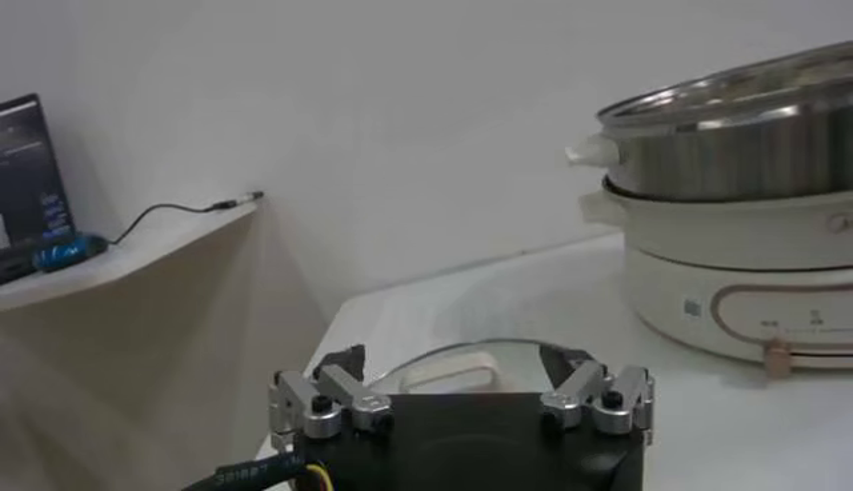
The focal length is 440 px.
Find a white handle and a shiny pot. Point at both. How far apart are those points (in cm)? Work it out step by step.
White handle: at (451, 367), depth ≈ 36.4 cm
Shiny pot: at (739, 135), depth ≈ 29.8 cm
Difference across the image ≈ 26.2 cm
Depth difference = 36.4 - 29.8 = 6.6 cm
Straight-line distance = √(difference across the image² + depth difference²) = √(26.2² + 6.6²) = 27.0 cm
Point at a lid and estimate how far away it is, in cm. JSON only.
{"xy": [493, 366], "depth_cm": 35.7}
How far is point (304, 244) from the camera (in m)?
0.774
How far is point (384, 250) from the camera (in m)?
0.767
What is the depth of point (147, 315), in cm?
83.8
